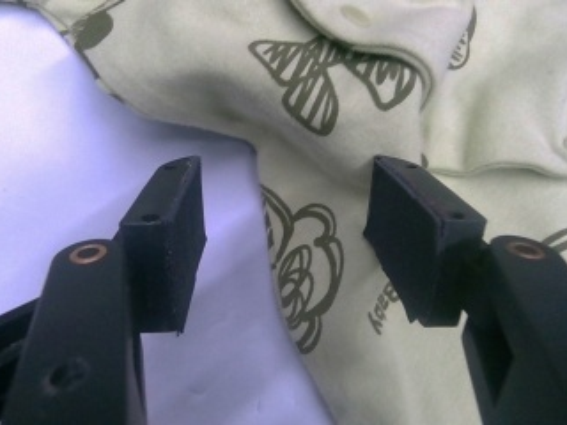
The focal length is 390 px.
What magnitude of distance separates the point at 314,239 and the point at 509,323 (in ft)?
0.181

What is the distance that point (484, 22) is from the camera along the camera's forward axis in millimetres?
156

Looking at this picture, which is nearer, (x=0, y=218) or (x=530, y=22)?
(x=0, y=218)

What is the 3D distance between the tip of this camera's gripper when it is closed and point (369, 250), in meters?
0.028

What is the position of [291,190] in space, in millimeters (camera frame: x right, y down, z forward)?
(2, -7, 117)

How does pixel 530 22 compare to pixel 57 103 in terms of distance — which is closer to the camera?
pixel 57 103

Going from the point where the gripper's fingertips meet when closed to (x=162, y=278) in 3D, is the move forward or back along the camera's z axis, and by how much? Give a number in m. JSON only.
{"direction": "back", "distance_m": 0.031}

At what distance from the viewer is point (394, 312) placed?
0.108 meters

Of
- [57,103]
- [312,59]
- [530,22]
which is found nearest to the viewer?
[312,59]

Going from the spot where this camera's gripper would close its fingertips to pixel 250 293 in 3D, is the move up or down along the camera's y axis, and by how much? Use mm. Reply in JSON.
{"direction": "down", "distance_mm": 30}

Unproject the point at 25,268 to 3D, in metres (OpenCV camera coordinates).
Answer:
(-0.078, 0.017, 0.112)

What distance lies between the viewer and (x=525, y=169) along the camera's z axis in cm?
13.5

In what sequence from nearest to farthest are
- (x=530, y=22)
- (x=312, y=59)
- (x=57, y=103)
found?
(x=312, y=59) → (x=57, y=103) → (x=530, y=22)

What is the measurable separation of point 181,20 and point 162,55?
0.011 metres

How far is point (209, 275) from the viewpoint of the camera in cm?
12.0

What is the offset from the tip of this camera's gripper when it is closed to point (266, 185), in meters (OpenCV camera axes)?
(-0.006, -0.004, 0.017)

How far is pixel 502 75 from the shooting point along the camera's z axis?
0.472ft

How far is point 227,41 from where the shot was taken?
106 millimetres

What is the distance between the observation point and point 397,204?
9.1cm

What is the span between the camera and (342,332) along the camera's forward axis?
0.114m

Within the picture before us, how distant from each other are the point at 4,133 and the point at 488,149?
0.158m

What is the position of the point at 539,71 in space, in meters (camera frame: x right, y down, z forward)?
(0.095, -0.052, 0.146)

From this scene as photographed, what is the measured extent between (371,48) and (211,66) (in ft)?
0.140

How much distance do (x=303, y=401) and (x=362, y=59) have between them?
99mm

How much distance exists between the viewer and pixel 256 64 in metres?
0.106

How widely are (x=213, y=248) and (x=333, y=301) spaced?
1.62 inches
